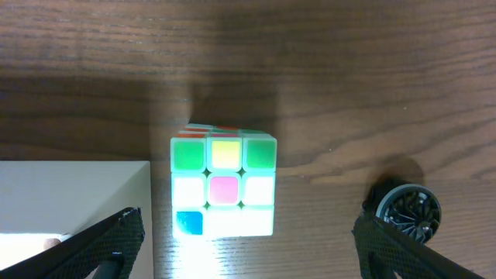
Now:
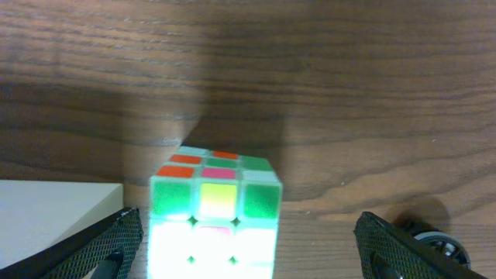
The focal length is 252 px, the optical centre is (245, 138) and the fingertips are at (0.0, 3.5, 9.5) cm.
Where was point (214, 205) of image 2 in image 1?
[223, 159]
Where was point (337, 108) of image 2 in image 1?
[320, 84]
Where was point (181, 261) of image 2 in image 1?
[199, 208]
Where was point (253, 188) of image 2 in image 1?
[253, 143]
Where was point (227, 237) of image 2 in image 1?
[235, 185]
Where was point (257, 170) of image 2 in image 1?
[256, 133]
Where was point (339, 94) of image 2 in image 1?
[321, 72]
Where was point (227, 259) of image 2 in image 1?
[236, 204]
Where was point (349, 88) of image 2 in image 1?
[329, 67]
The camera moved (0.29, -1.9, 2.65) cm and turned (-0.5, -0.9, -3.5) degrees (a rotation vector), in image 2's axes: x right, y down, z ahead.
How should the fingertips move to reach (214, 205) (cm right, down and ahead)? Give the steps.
Match in image 1: (223, 159)
Lens distortion: small
Corrected for the turn = (223, 159) rotated by (0.5, 0.9, 3.5) degrees = (226, 156)
Disparity in y = 156 − 205 = -49 px
Pixels from centre = 156 − 138 = 18 px
Depth = (focal length × move down − pixels from centre × move ahead) ÷ disparity = (252 × (-1.9) − 18 × 2.65) ÷ (-49) = (-478.8 − 47.7) ÷ (-49) = -526.5 ÷ (-49) = 10.7 cm
Right of the camera = (x − centre x) × depth ÷ focal length = (214 − 245) × 10.7 ÷ 252 = -1.3 cm
Down from the camera = (y − centre y) × depth ÷ focal length = (205 − 138) × 10.7 ÷ 252 = 2.8 cm
Offset = (right, down, depth) − fingertips = (-1.3, 2.8, 10.7) − (0.0, 3.5, 9.5) = (-1.3, -0.7, 1.2) cm
If I closed now, would that point be between the fingertips? maybe
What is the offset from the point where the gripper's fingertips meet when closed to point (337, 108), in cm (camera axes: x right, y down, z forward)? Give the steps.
Match in image 1: (320, 84)
Lens distortion: small
Corrected for the turn = (320, 84) rotated by (0.5, 0.9, 3.5) degrees = (328, 86)
Disparity in y = 86 − 108 = -22 px
Pixels from centre = 86 − 138 = -52 px
Depth = (focal length × move down − pixels from centre × move ahead) ÷ disparity = (252 × (-1.9) − (-52) × 2.65) ÷ (-22) = (-478.8 − (-137.8)) ÷ (-22) = -341 ÷ (-22) = 15.5 cm
Right of the camera = (x − centre x) × depth ÷ focal length = (337 − 245) × 15.5 ÷ 252 = 5.7 cm
Down from the camera = (y − centre y) × depth ÷ focal length = (108 − 138) × 15.5 ÷ 252 = -1.8 cm
Offset = (right, down, depth) − fingertips = (5.7, -1.8, 15.5) − (0.0, 3.5, 9.5) = (5.7, -5.3, 6.0) cm
If I closed now, would that point be between the fingertips? no
